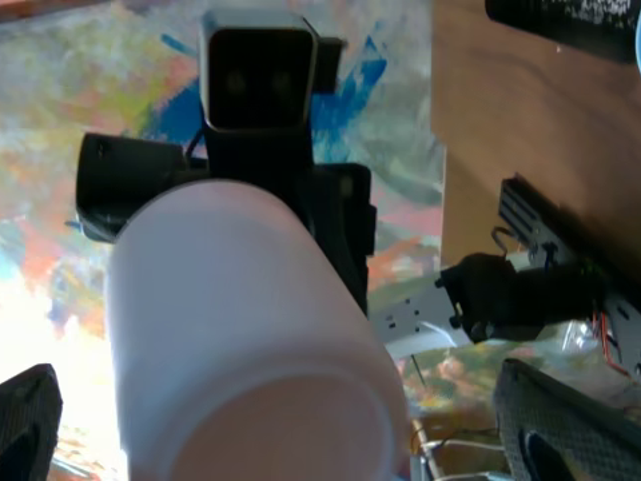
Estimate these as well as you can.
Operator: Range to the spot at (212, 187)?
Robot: Maybe 13.4 cm.
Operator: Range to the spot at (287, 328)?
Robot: Maybe 7.7 cm.
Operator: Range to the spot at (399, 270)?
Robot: Maybe 119.0 cm.
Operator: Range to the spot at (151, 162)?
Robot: Maybe 23.7 cm.
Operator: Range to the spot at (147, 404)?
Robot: Maybe 7.3 cm.
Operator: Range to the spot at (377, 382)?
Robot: Maybe 8.3 cm.
